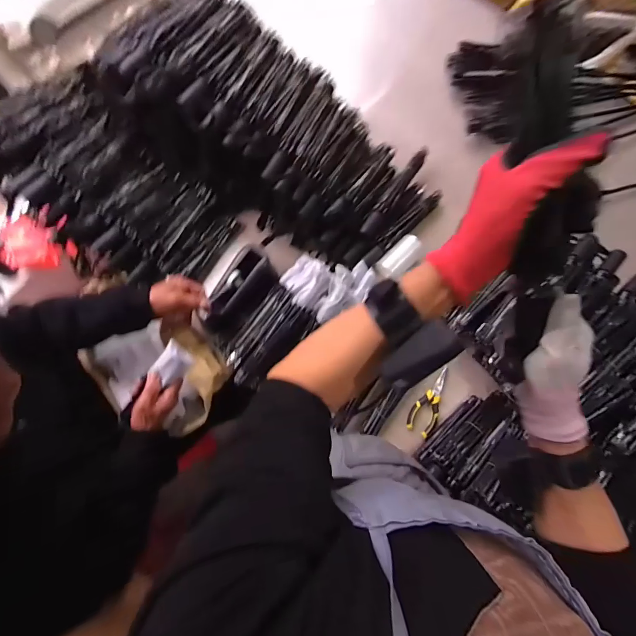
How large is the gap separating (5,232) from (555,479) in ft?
5.14

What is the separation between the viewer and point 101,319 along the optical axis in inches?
26.12

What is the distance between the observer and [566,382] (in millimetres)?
314

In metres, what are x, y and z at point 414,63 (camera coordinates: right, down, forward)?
(0.302, -0.796, 1.102)

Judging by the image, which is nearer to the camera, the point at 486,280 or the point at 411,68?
the point at 486,280

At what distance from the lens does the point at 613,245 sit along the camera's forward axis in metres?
1.03

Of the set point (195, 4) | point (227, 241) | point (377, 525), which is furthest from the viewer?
point (227, 241)

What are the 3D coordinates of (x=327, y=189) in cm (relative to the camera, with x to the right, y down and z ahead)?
(2.1, -27.9, 76.7)

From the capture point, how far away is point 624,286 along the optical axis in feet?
2.33

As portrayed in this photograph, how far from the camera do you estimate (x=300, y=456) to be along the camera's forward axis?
269 mm

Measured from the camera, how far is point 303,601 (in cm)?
17.4

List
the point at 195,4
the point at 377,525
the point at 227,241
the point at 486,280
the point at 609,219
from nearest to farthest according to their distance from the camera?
the point at 377,525 < the point at 486,280 < the point at 195,4 < the point at 227,241 < the point at 609,219

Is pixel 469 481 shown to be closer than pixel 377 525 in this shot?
No

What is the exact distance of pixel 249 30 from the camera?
2.205ft

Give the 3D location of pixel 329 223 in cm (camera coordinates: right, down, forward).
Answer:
(2.6, -21.2, 78.7)

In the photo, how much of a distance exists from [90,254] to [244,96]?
454mm

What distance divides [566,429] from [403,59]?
3.975 ft

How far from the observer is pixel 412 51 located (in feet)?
3.58

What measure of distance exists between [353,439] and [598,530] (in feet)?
0.91

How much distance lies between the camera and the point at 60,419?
59.5 centimetres

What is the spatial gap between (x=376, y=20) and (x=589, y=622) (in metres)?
1.44

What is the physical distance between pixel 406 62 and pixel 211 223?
33.10 inches

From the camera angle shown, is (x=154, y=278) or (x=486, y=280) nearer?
(x=486, y=280)
